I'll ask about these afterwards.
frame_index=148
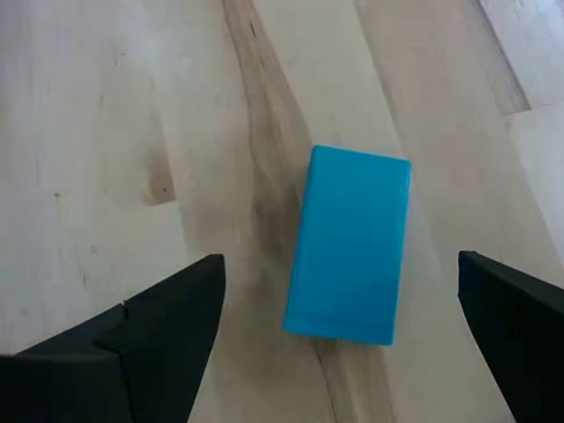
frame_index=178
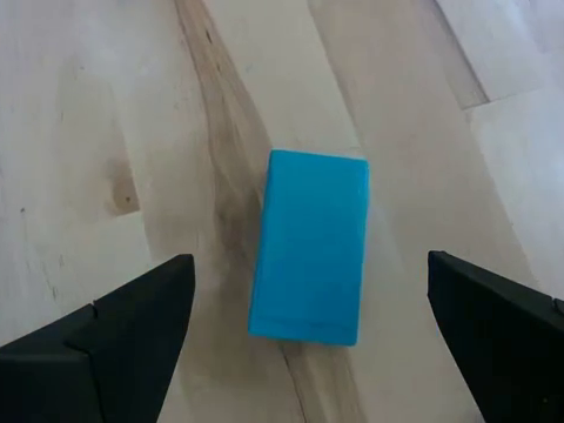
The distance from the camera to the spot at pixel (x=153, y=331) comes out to 79 millimetres.
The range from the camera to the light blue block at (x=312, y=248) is 132 millimetres.
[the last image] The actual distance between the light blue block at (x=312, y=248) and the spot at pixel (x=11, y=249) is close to 117 millimetres.
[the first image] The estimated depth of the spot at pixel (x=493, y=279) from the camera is 85 millimetres.
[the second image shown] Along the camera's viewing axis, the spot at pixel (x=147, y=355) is 77 millimetres out.
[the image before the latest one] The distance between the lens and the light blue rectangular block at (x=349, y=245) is 129 millimetres.
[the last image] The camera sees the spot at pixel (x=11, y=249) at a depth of 149 millimetres.
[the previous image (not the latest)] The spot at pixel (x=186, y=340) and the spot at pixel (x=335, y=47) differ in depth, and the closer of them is the spot at pixel (x=186, y=340).
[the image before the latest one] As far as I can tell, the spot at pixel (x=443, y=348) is 138 millimetres from the camera.
